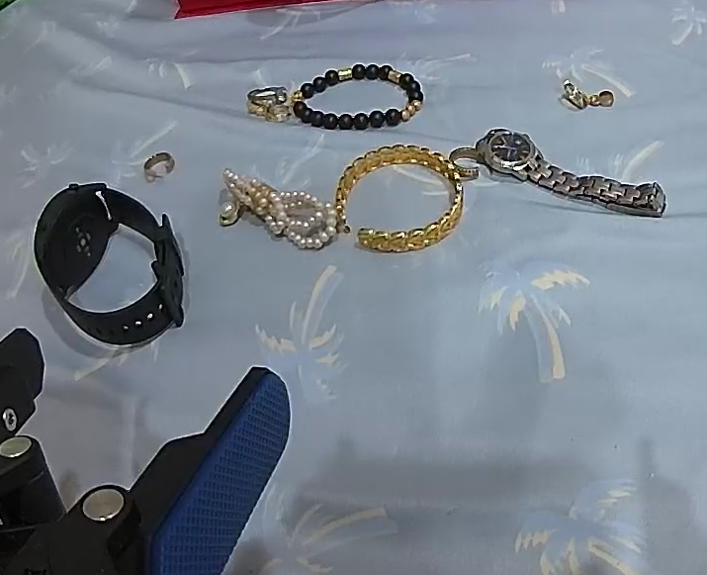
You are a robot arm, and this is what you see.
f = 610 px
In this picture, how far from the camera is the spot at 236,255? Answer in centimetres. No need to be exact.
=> It's about 27 centimetres away.
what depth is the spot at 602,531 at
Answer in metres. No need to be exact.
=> 0.17 metres, roughly.
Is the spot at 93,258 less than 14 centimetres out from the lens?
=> No
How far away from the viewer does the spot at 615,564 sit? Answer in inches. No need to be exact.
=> It's about 6 inches away.
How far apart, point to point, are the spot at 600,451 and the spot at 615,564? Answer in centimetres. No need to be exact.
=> About 4 centimetres apart.
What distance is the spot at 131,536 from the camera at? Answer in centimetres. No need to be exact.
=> It's about 8 centimetres away.
